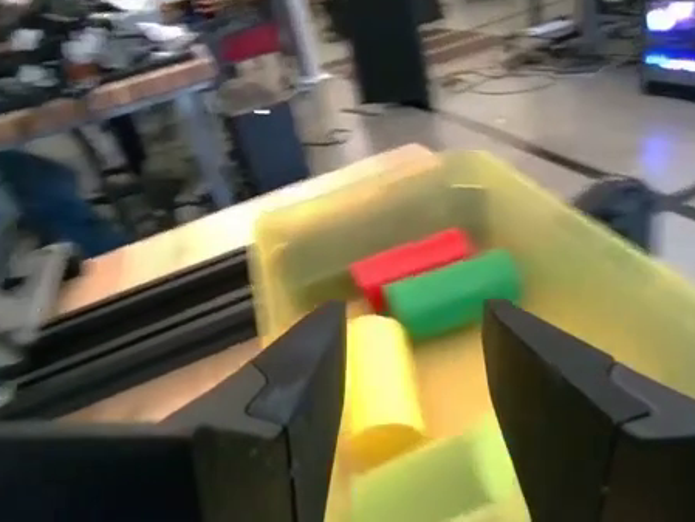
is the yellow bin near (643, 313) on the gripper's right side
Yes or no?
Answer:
Yes
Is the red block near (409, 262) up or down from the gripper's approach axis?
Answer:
Down
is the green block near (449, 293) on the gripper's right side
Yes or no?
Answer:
Yes
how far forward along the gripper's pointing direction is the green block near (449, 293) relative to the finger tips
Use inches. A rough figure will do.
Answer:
About 5 inches
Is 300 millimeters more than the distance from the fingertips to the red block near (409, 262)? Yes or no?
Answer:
Yes
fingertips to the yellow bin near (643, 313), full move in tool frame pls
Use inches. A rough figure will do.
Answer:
3 inches right, then 1 inch down, then 2 inches forward
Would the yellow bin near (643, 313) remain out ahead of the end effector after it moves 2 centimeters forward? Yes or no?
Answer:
Yes
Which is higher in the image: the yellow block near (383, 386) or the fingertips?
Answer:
The fingertips
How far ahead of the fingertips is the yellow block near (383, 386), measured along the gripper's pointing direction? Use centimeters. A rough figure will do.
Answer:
About 6 centimeters
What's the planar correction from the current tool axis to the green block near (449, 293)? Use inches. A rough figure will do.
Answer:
1 inch to the right, 2 inches down
